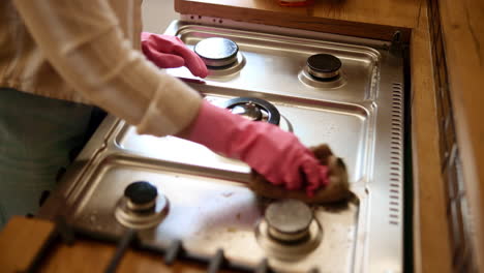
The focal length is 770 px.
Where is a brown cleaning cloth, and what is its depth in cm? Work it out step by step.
Pixel: (321, 194)
Edges: (250, 188), (346, 176)
Apparent size = √((346 - 250)² + (188 - 176)²) = 97 px
Actual size ≈ 14.9 cm
Distance from the camera = focal length × actual size / apparent size = 770 × 14.9 / 97 = 118.3 cm
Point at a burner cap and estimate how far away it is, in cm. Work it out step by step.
Pixel: (253, 109)
Edges: (224, 101), (279, 116)
Apparent size = √((279 - 224)² + (116 - 101)²) = 57 px
Actual size ≈ 10.0 cm
Distance from the camera = focal length × actual size / apparent size = 770 × 10.0 / 57 = 135.1 cm
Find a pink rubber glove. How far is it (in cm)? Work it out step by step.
Pixel: (259, 148)
Edges: (195, 118), (327, 181)
Apparent size = √((327 - 195)² + (181 - 118)²) = 146 px
Actual size ≈ 22.2 cm
Distance from the camera = focal length × actual size / apparent size = 770 × 22.2 / 146 = 117.1 cm
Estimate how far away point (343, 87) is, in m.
1.479
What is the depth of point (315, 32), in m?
1.614
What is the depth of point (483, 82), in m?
1.118
